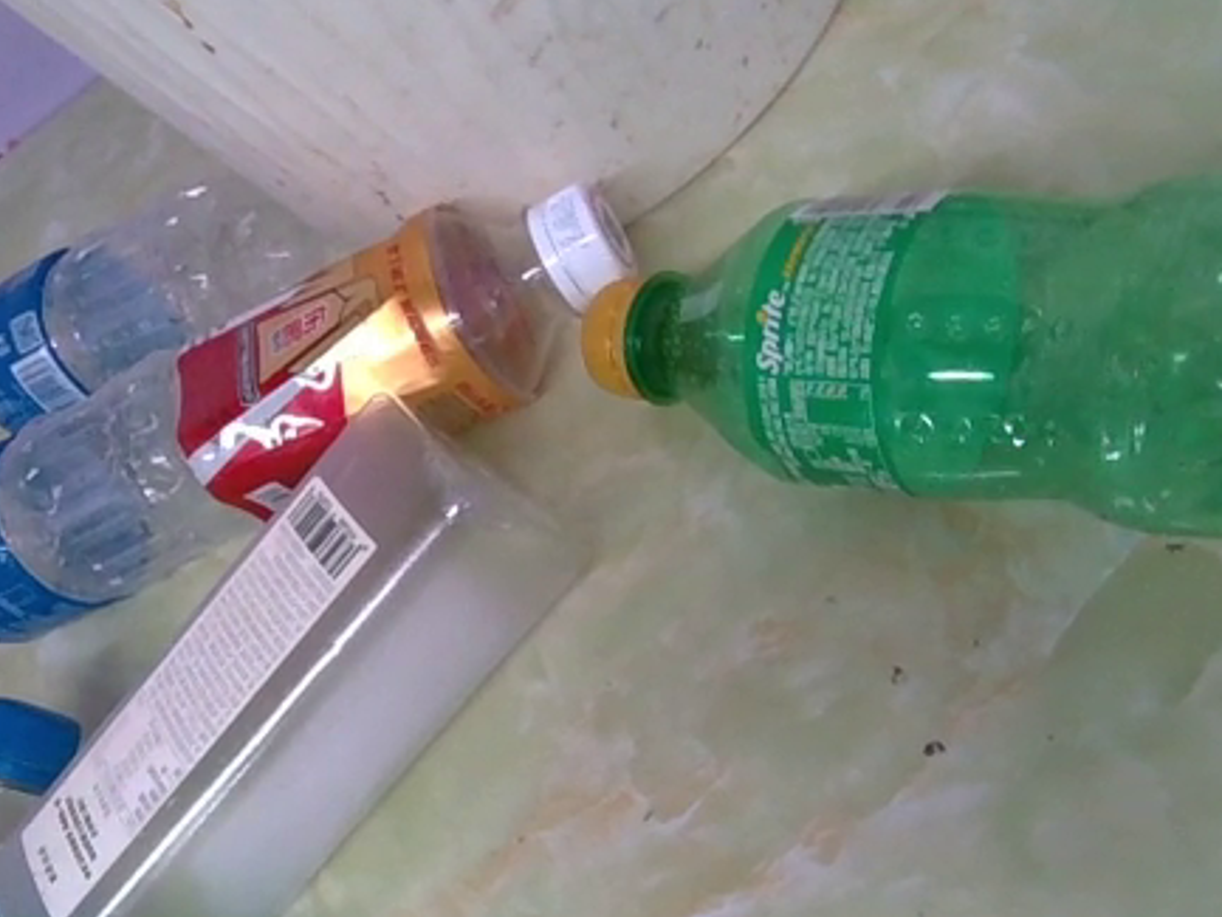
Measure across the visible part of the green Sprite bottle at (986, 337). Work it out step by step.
True size ≈ 5.6 cm
Endpoints: (986, 196), (986, 498)
Size in pixels = 498 - 196 = 302 px
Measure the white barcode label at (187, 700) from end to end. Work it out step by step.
True size ≈ 12.6 cm
Endpoints: (35, 885), (346, 509)
Size in pixels = √((346 - 35)² + (885 - 509)²) = 488 px
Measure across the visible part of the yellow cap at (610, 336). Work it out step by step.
True size ≈ 2.6 cm
Endpoints: (610, 286), (612, 393)
Size in pixels = √((612 - 610)² + (393 - 286)²) = 107 px
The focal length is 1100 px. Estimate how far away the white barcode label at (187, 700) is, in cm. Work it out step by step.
Depth = focal length × true size / size in pixels = 1100 × 12.6 / 488 = 28.4 cm
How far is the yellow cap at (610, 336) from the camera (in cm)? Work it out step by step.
Depth = focal length × true size / size in pixels = 1100 × 2.6 / 107 = 26.7 cm
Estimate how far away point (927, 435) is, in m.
0.20
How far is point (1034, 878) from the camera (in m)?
0.21
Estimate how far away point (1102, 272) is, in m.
0.18
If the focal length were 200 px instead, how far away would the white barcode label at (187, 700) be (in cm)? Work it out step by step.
Depth = focal length × true size / size in pixels = 200 × 12.6 / 488 = 5.2 cm
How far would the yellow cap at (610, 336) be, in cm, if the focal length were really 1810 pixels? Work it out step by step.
Depth = focal length × true size / size in pixels = 1810 × 2.6 / 107 = 44.0 cm
